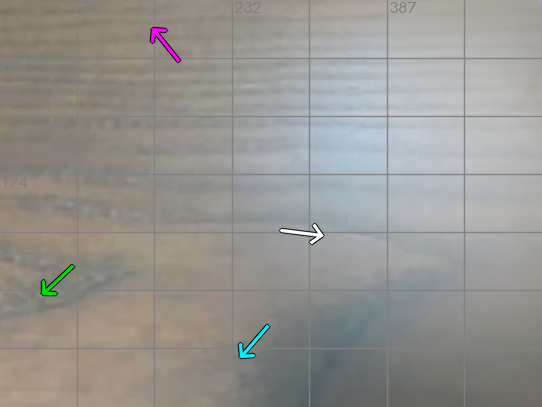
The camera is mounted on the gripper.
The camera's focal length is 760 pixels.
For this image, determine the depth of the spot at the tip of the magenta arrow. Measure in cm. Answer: 22.3 cm
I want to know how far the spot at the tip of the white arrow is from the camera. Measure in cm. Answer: 19.1 cm
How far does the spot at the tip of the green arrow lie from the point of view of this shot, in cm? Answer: 19.3 cm
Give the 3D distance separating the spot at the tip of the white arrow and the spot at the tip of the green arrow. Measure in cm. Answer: 7.0 cm
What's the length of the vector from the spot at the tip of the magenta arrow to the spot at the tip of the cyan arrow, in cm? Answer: 10.0 cm
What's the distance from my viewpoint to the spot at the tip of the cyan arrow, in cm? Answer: 18.1 cm
